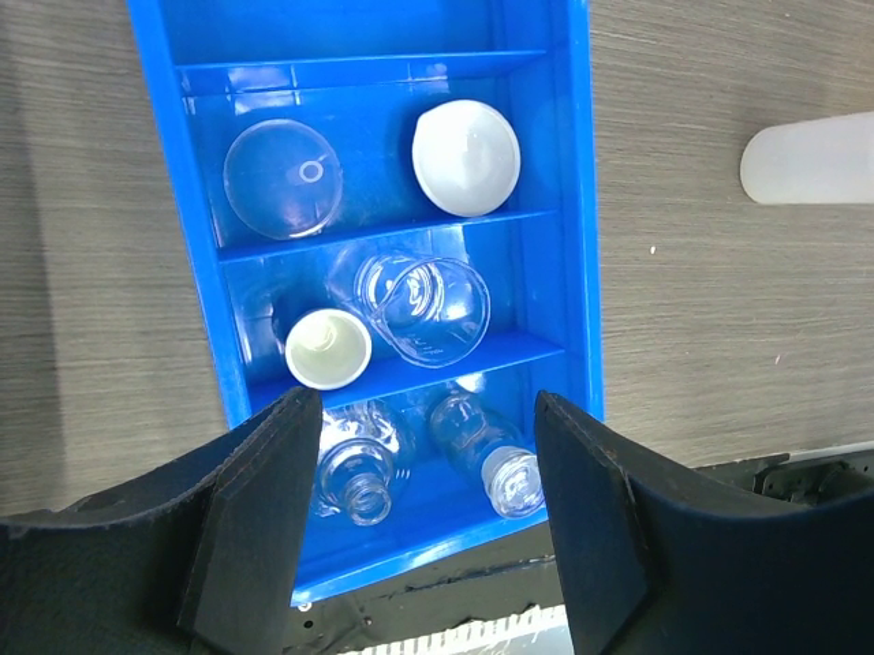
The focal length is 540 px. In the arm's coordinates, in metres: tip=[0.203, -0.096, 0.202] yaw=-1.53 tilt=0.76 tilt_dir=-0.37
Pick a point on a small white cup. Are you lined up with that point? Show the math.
Small white cup: at (329, 347)
Going straight down, the gripper lands at: (329, 314)
Gap right in the image ≈ -0.001 m
Gap up in the image ≈ -0.019 m
Image right, in the arm's axes = (cos(yaw), sin(yaw)) = (cos(-1.53), sin(-1.53)) = (0.041, -0.999)
Image up, in the arm's axes = (-sin(yaw), cos(yaw)) = (0.999, 0.041)
Move = gap right · image right + gap up · image up = -0.001 · (0.041, -0.999) + (-0.019) · (0.999, 0.041) = (-0.019, 0.000) m
Target = tip + move = (0.203, -0.096) + (-0.019, 0.000) = (0.184, -0.096) m
Distance to move = √((-0.019)² + 0.000²) = 0.019 m
Lined up (within 0.02 m)? 0.019 < 0.02, so yes
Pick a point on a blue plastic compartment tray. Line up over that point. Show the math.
Blue plastic compartment tray: at (350, 68)
Going straight down, the gripper lands at: (329, 314)
Gap right in the image ≈ 0.013 m
Gap up in the image ≈ 0.122 m
Image right, in the arm's axes = (cos(yaw), sin(yaw)) = (cos(-1.53), sin(-1.53)) = (0.041, -0.999)
Image up, in the arm's axes = (-sin(yaw), cos(yaw)) = (0.999, 0.041)
Move = gap right · image right + gap up · image up = 0.013 · (0.041, -0.999) + 0.122 · (0.999, 0.041) = (0.122, -0.008) m
Target = tip + move = (0.203, -0.096) + (0.122, -0.008) = (0.325, -0.104) m
Distance to move = √(0.122² + (-0.008)²) = 0.122 m
Lined up to begin with (within 0.02 m)? 0.122 ≥ 0.02, so no
